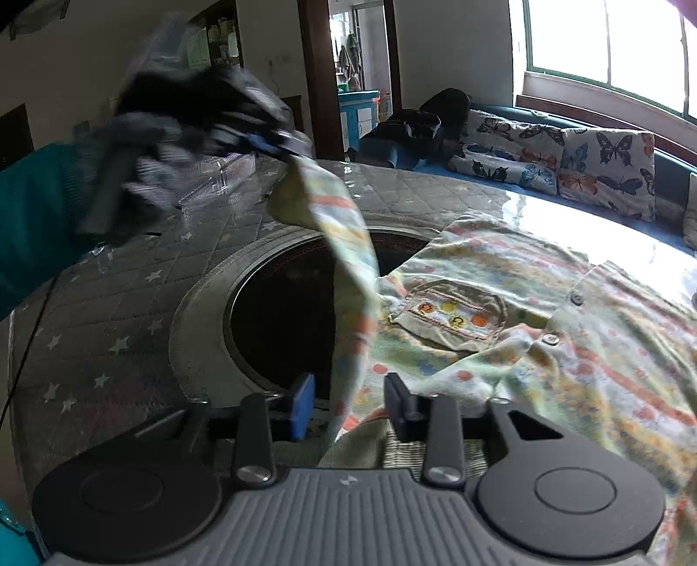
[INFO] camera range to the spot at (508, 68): 1.36 meters
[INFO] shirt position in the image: (545, 322)
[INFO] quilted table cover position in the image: (109, 305)
